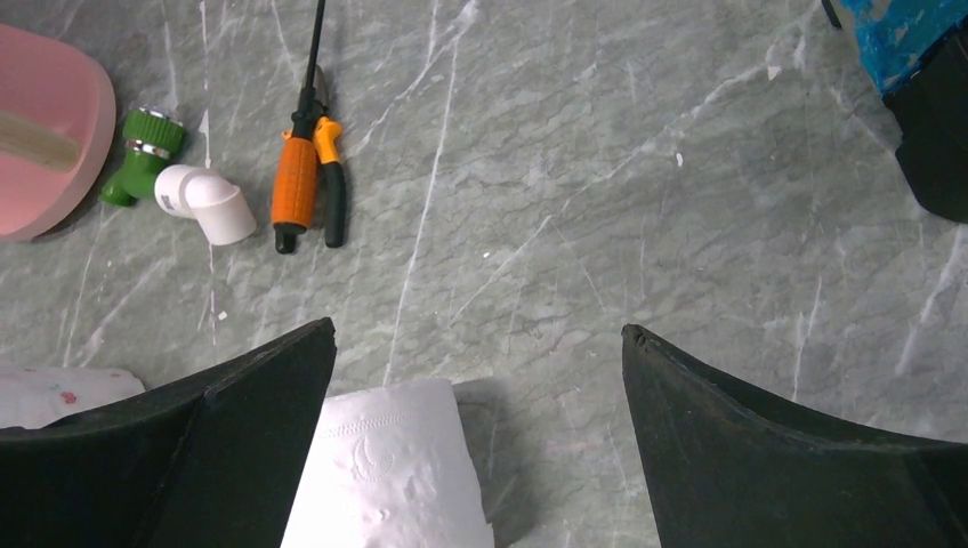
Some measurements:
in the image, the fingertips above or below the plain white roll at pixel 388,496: above
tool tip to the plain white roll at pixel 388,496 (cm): 9.7
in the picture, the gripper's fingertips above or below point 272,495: above
